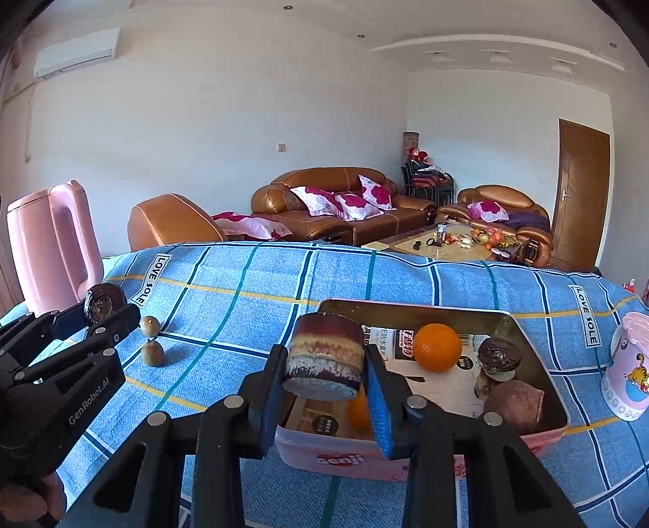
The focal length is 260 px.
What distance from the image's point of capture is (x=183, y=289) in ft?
1.04

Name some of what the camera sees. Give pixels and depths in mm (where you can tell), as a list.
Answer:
- pink cartoon cup [632,365]
- pink tin box [340,459]: 116 mm

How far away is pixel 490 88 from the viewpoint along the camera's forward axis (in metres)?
2.76

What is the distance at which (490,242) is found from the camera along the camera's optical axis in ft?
5.13

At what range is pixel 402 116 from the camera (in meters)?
3.81

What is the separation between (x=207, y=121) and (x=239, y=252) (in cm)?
225.5

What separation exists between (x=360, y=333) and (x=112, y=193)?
2326 mm

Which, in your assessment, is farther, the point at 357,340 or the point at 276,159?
the point at 276,159

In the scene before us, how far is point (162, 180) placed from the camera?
1831 millimetres

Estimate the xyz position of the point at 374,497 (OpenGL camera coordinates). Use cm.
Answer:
(3.1, -14.2, -11.0)

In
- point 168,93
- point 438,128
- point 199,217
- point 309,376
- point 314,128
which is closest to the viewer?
point 309,376

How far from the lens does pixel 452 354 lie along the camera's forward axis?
19.6 cm

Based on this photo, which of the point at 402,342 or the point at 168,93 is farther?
the point at 168,93

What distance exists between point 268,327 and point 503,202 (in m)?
3.70

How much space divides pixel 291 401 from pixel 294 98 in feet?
9.92

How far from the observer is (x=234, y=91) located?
2009 mm

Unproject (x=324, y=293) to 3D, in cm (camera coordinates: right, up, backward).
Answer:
(0.0, -3.4, -29.8)

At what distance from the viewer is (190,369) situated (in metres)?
0.21
